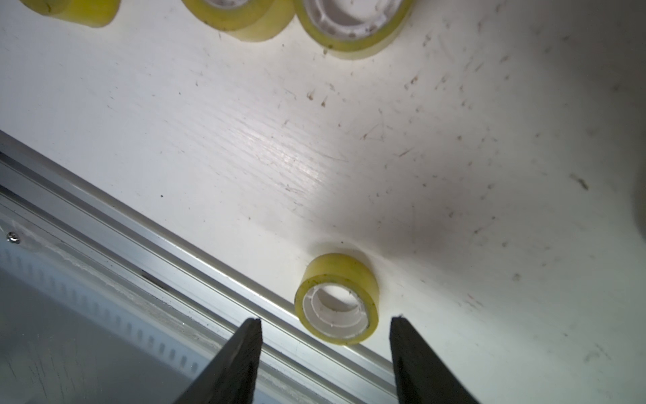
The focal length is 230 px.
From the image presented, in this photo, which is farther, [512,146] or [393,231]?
[393,231]

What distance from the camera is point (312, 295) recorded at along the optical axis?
126 mm

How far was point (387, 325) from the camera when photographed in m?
0.138

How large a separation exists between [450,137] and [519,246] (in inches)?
2.34

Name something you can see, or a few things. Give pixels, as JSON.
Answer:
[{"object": "lone clear tape roll", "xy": [337, 301]}]

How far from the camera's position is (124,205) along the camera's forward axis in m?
0.150

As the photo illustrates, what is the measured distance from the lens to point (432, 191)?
0.104 m

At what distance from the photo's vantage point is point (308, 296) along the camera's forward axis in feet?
0.406

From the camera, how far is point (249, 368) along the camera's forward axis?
0.273 feet

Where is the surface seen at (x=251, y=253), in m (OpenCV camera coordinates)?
(-0.044, 0.031, 0.140)

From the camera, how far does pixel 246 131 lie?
113mm

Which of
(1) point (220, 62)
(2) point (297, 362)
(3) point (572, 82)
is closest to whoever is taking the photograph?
(3) point (572, 82)

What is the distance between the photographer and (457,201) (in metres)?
0.103

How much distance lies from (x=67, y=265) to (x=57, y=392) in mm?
231

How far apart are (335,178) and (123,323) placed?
223mm

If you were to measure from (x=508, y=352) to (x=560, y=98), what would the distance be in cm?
12.3

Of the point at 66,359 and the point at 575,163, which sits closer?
the point at 575,163

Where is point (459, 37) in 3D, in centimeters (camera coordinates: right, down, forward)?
(5.0, -5.6, 8.3)
